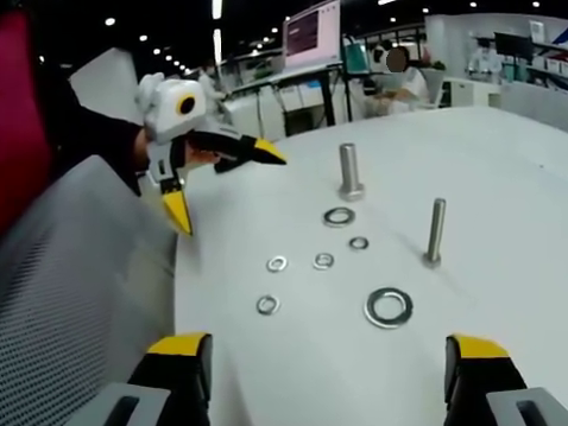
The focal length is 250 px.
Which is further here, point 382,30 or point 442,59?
point 382,30

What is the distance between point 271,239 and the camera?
0.881 ft

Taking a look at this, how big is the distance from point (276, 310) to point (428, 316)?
11.5 cm

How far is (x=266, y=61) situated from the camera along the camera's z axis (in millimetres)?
4020

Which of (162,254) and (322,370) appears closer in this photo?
(322,370)

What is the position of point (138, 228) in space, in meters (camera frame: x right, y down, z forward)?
(-0.178, 0.016, 0.270)

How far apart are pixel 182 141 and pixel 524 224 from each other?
410mm

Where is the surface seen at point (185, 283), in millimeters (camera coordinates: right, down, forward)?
(-102, 69, 237)

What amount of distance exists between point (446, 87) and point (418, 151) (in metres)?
3.512

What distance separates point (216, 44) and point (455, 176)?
4852 mm

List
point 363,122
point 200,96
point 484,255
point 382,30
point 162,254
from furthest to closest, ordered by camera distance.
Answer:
point 382,30, point 363,122, point 162,254, point 200,96, point 484,255

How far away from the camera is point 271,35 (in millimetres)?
3876

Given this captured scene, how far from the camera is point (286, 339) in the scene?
0.528ft

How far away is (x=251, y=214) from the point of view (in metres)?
0.326

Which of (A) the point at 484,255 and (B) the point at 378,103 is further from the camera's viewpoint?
(B) the point at 378,103

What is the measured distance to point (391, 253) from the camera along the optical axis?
0.209m

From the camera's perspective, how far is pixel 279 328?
171mm

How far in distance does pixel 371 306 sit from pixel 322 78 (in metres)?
0.910

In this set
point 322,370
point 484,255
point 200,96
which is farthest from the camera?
point 200,96

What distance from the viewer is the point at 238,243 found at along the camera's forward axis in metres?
0.274

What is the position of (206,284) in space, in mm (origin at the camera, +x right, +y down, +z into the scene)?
(-76, 67, 229)

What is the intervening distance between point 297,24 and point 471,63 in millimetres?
4052

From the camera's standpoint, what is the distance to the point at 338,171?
0.384m
